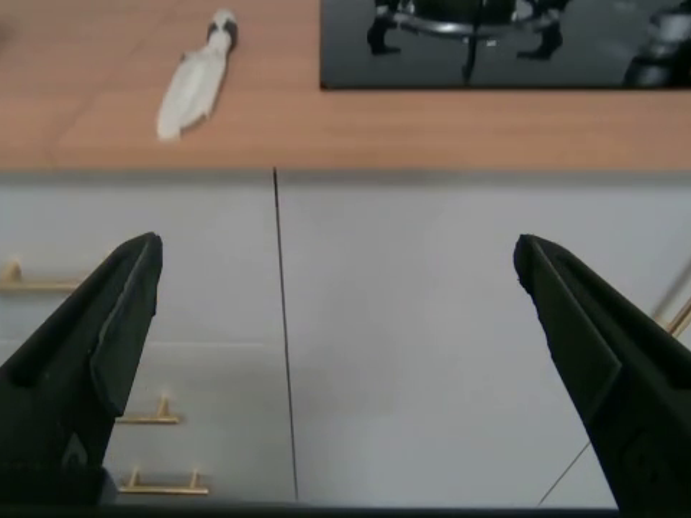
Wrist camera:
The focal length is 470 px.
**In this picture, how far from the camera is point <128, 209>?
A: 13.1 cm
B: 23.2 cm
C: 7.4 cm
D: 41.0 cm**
D: 41.0 cm

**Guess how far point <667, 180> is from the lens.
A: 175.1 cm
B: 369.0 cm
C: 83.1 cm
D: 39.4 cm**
D: 39.4 cm

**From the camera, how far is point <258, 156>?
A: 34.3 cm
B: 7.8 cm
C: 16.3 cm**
A: 34.3 cm

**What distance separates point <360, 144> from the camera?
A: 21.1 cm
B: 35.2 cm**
B: 35.2 cm

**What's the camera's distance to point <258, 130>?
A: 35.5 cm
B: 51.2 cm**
A: 35.5 cm

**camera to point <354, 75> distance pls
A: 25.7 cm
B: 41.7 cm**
B: 41.7 cm

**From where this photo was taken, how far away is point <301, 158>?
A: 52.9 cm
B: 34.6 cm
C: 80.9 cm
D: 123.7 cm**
B: 34.6 cm

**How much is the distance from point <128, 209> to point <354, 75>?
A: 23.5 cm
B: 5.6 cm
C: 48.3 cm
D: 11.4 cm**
A: 23.5 cm

